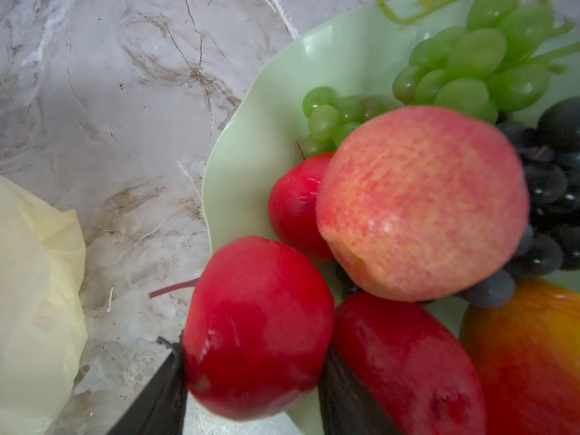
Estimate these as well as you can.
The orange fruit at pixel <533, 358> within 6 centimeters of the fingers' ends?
No.
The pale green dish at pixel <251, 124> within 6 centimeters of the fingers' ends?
No.
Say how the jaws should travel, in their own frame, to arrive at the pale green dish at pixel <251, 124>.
0.3 centimeters to the left, 6.9 centimeters up, 8.3 centimeters forward.
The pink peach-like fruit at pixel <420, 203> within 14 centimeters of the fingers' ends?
Yes.
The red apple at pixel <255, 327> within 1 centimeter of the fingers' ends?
No.
